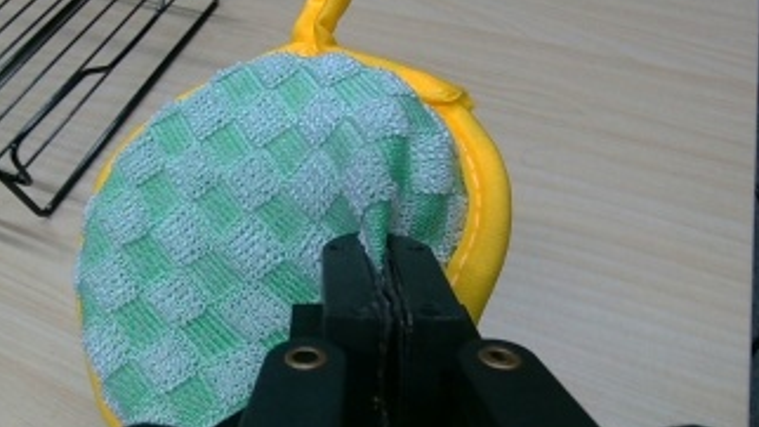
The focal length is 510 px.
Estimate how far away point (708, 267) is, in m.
0.237
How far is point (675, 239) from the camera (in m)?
0.245
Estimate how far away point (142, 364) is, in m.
0.118
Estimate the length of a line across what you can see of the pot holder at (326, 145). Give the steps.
Physical span: about 13.3 cm
Edges: (97, 402), (463, 90)
Span in pixels = sqrt((463 - 97)^2 + (402 - 90)^2) = 481 px
